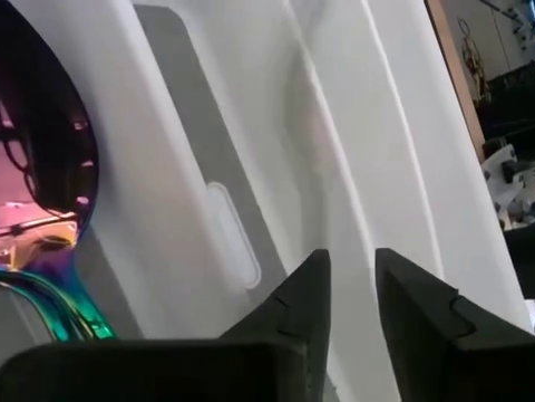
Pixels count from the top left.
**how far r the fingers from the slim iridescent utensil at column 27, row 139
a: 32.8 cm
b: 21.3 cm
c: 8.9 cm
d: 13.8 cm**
c

